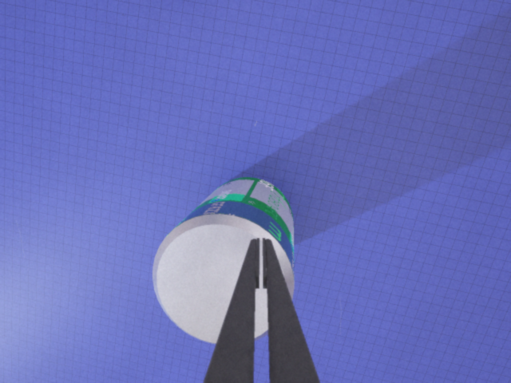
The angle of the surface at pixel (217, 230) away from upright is 90 degrees.
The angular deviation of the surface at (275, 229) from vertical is 0 degrees.
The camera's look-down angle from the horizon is 76 degrees.
